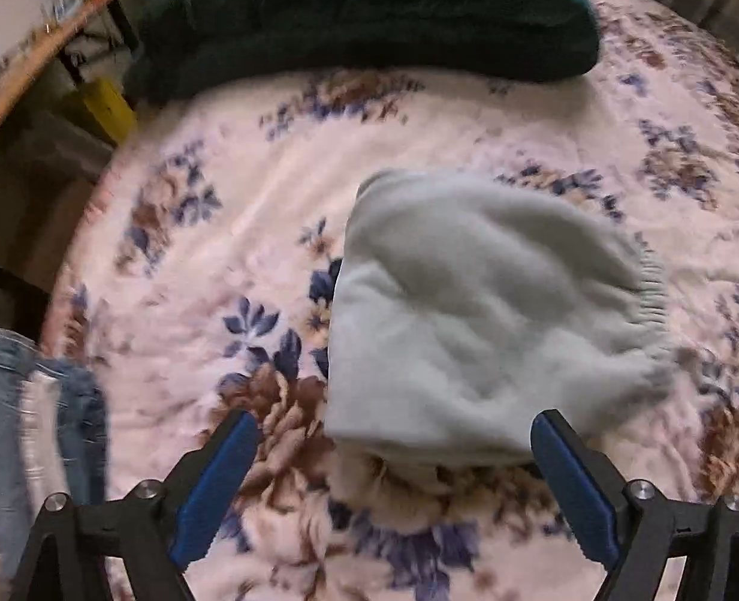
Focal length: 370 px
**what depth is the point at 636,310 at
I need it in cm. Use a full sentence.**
The point at 636,310 sits 23.5 centimetres from the camera.

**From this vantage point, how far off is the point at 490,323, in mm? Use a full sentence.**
Along the camera's viewing axis, the point at 490,323 is 253 millimetres out.

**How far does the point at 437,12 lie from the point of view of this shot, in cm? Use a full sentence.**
The point at 437,12 appears at a camera distance of 40.0 centimetres.

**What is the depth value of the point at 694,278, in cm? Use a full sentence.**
The point at 694,278 lies at roughly 34.5 centimetres from the camera.

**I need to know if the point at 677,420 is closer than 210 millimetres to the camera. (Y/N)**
N

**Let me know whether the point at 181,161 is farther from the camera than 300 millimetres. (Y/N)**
Y

